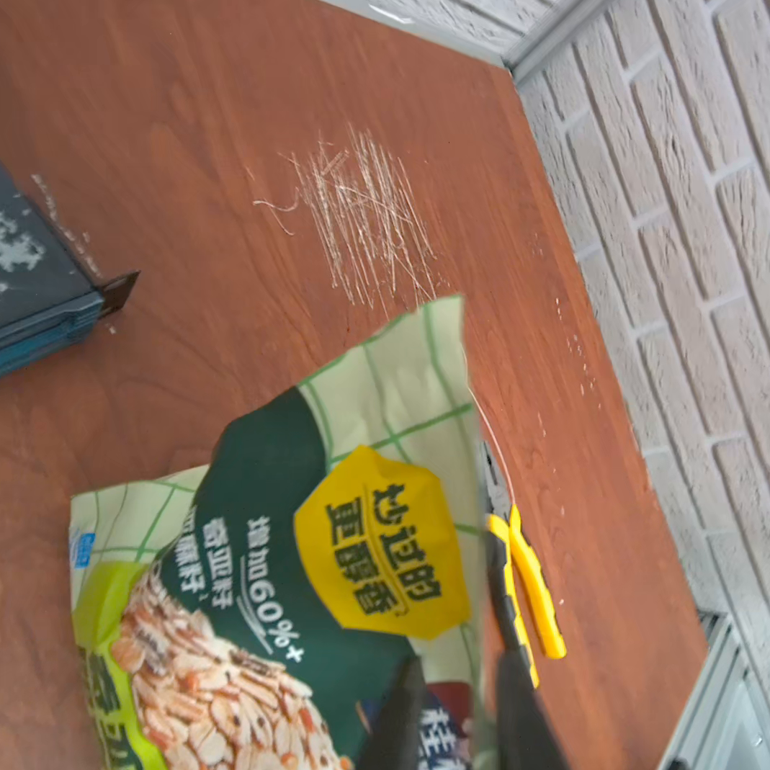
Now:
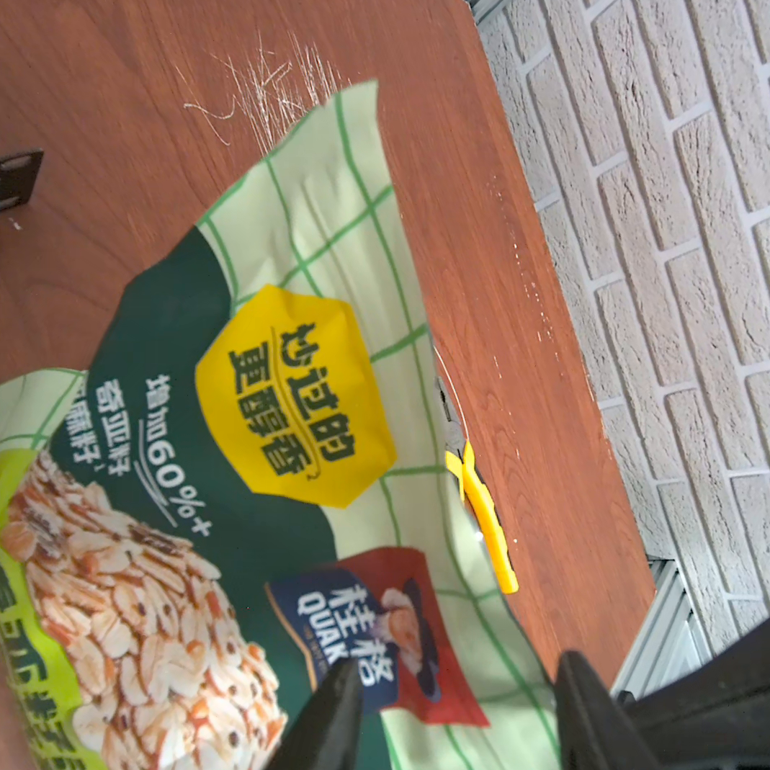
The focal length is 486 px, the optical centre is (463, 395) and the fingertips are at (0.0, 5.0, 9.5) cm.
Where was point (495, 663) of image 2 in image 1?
out of view
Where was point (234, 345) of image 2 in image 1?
[330, 499]
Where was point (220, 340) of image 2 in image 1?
[317, 492]
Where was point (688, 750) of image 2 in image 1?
out of view
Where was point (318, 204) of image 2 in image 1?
[408, 392]
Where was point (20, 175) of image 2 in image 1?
[119, 292]
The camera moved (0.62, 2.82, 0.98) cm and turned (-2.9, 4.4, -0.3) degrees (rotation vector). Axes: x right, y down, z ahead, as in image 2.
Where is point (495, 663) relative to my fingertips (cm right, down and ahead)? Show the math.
In image 1: out of view, so can't triangulate
Estimated depth ≈ 9.9 cm
Right of the camera ≈ 0.7 cm
Down from the camera ≈ 5.1 cm
From the fingertips = (right, down, depth) - fingertips = (0.7, 5.1, 9.9) - (0.0, 5.0, 9.5) = (0.7, 0.1, 0.4) cm
Is that point where the fingertips would close? yes
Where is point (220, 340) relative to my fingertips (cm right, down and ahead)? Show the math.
In image 1: (317, 492)
Lens distortion: small
Corrected for the turn = (317, 492) rotated by (2.9, -4.4, 0.3) degrees = (276, 468)
Disparity in y = 468 - 340 = 128 px
Pixels from centre = 468 - 395 = 73 px
Depth = (focal length · move down - pixels from centre · move ahead) / disparity = (486 · 2.82 - 73 · 0.98) / 128 = (1370.52 - 71.54) / 128 = 1298.98 / 128 = 10.1 cm
Right of the camera = (x - centre x) · depth / focal length = (220 - 463) · 10.1 / 486 = -5.0 cm
Down from the camera = (y - centre y) · depth / focal length = (340 - 395) · 10.1 / 486 = -1.1 cm
From the fingertips = (right, down, depth) - fingertips = (-5.0, -1.1, 10.1) - (0.0, 5.0, 9.5) = (-5.0, -6.1, 0.6) cm
Is that point where the fingertips would close? no
